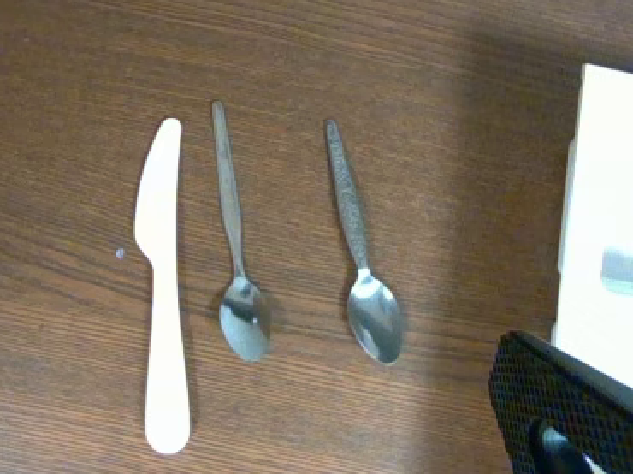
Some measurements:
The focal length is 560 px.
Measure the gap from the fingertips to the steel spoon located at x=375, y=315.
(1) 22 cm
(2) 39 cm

(1) 22 cm

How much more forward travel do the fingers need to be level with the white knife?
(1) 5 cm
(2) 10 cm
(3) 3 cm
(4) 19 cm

(4) 19 cm

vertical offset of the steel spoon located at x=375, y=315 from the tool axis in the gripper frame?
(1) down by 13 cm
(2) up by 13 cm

(1) down by 13 cm

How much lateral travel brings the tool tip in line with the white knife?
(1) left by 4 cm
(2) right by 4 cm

(1) left by 4 cm

